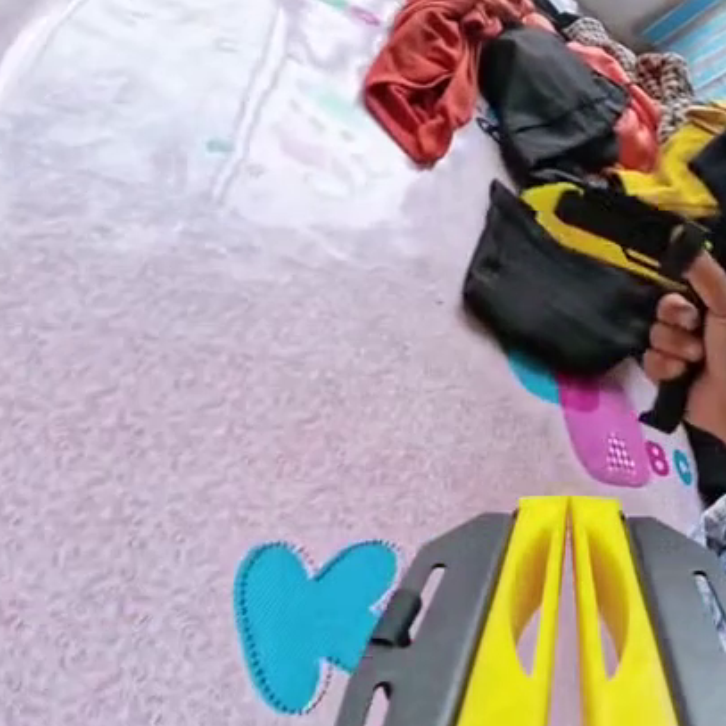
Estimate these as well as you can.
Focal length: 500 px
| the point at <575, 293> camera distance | 0.564 m. |
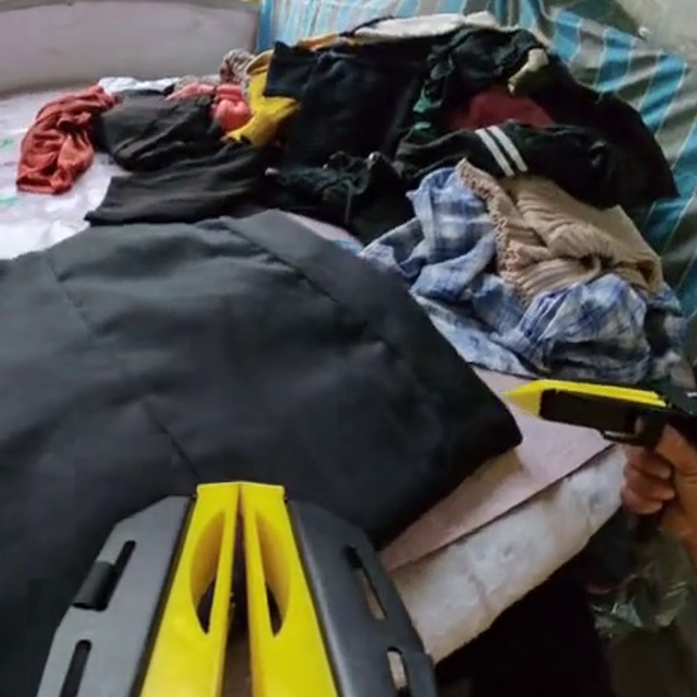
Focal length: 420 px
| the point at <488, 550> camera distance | 0.347 m. |
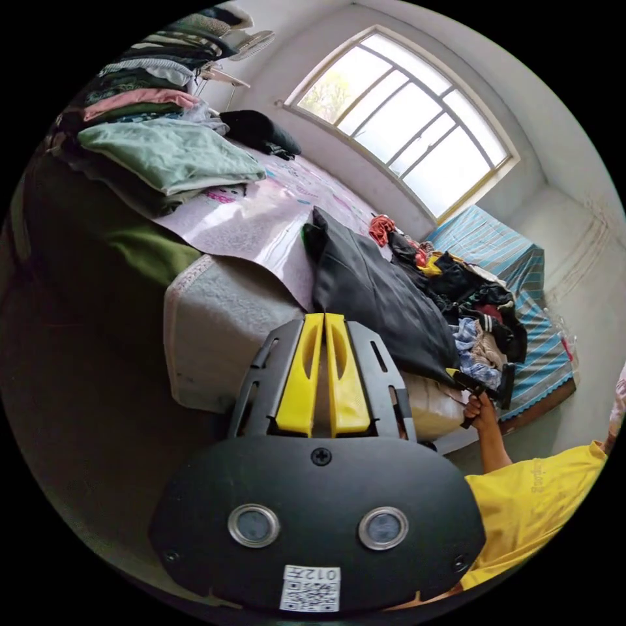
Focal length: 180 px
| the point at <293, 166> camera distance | 1.039 m. |
